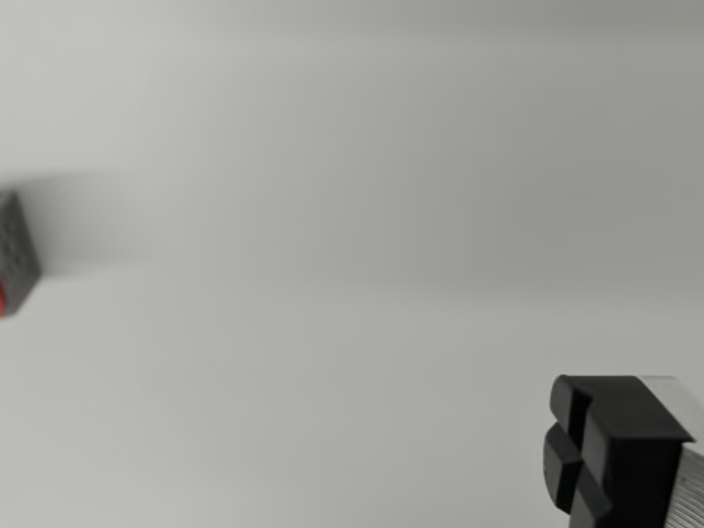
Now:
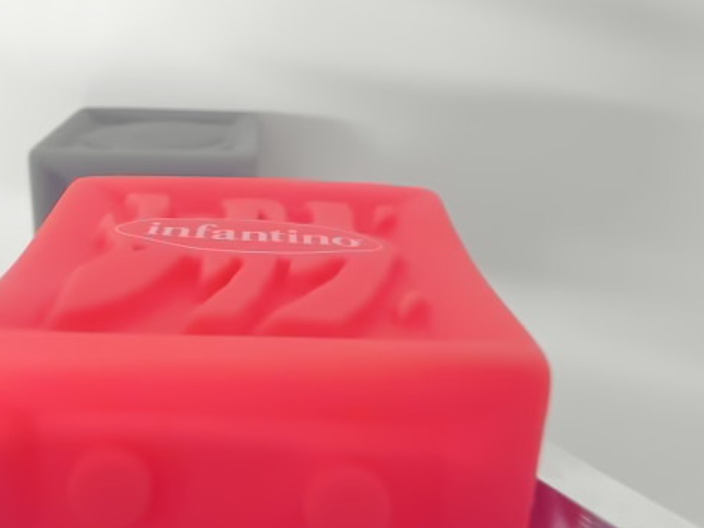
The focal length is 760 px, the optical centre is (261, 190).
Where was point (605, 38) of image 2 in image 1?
[179, 111]
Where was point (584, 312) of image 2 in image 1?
[225, 255]
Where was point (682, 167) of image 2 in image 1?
[245, 167]
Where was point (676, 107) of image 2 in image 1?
[229, 137]
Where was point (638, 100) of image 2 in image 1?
[208, 138]
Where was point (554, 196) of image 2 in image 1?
[184, 197]
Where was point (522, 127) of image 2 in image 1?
[154, 165]
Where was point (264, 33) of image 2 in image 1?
[4, 149]
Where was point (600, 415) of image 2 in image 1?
[257, 311]
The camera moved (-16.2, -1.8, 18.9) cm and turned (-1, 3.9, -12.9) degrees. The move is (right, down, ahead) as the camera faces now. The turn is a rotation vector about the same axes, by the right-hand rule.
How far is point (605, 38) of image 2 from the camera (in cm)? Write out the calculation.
In image 1: (179, 111)
Lens distortion: small
With the camera's turn undone = (179, 111) rotated by (1, -3.9, 12.9) degrees = (148, 75)
Disparity in x = 148 − 605 = -457 px
Pixels from centre = 148 − 261 = -113 px
Depth = (focal length × move right − pixels from centre × move ahead) ÷ disparity = (760 × (-16.2) − (-113) × 18.9) ÷ (-457) = (-12312 − (-2135.7)) ÷ (-457) = -10176.3 ÷ (-457) = 22.3 cm
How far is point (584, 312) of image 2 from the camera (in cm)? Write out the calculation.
In image 1: (225, 255)
Lens distortion: small
With the camera's turn undone = (225, 255) rotated by (1, -3.9, 12.9) degrees = (161, 227)
Disparity in x = 161 − 584 = -423 px
Pixels from centre = 161 − 261 = -100 px
Depth = (focal length × move right − pixels from centre × move ahead) ÷ disparity = (760 × (-16.2) − (-100) × 18.9) ÷ (-423) = (-12312 − (-1890)) ÷ (-423) = -10422 ÷ (-423) = 24.6 cm
